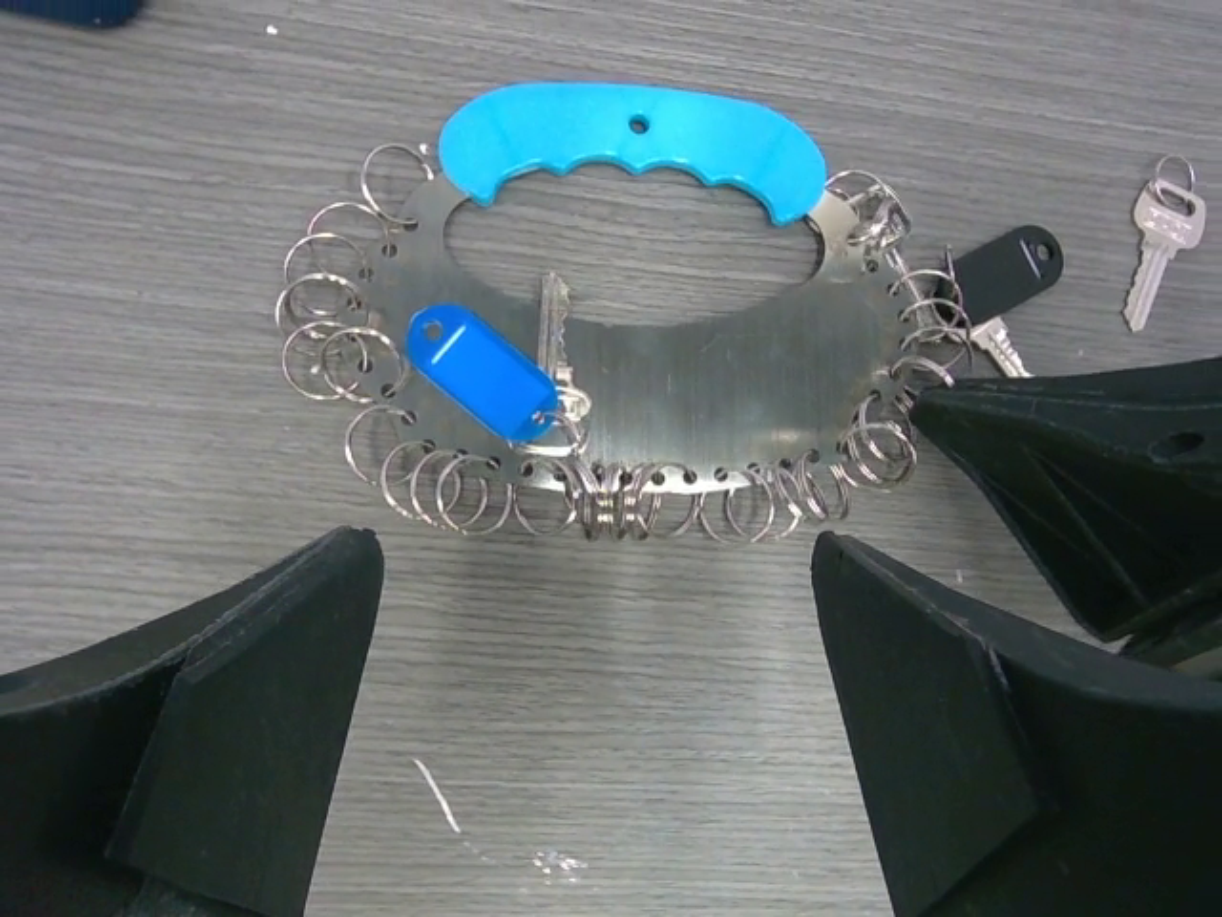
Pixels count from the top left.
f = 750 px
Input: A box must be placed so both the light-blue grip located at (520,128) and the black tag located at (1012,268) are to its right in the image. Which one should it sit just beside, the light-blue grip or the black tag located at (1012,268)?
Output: The light-blue grip.
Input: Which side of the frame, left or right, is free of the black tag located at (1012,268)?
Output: Left.
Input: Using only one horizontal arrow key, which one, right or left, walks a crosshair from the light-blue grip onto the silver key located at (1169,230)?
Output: Right.
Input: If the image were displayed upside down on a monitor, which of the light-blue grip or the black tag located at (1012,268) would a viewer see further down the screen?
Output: The light-blue grip.
